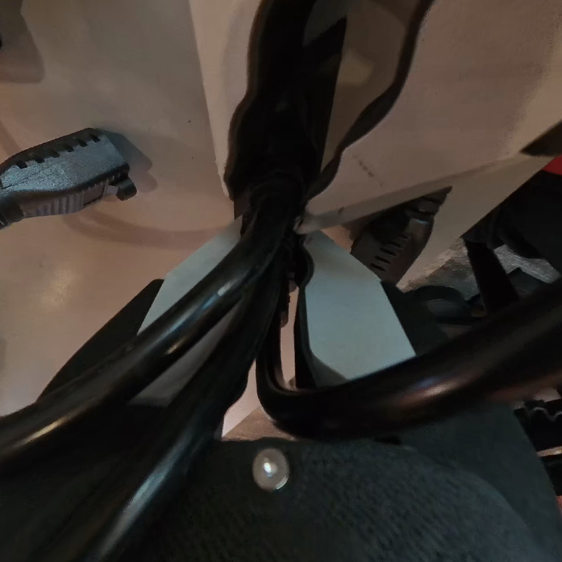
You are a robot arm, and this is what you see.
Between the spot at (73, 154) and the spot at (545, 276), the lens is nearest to the spot at (73, 154).
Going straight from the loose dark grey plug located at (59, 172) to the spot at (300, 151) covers 9.6 cm.
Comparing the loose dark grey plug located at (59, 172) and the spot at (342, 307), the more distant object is the loose dark grey plug located at (59, 172).
